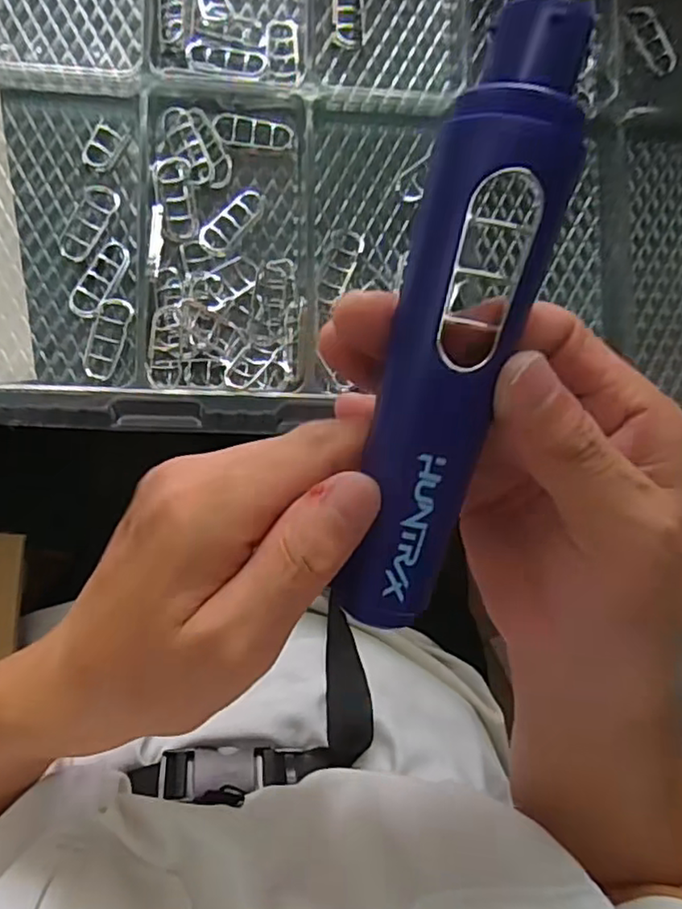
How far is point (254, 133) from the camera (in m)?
0.41
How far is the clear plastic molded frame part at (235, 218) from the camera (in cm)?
40.7
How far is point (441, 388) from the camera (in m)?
0.17
